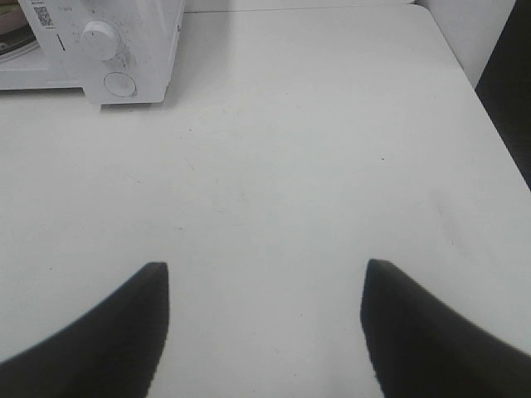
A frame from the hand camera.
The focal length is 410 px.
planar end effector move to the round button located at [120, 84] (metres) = left by 0.164, up by 0.005
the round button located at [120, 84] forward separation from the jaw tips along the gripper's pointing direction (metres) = 0.408
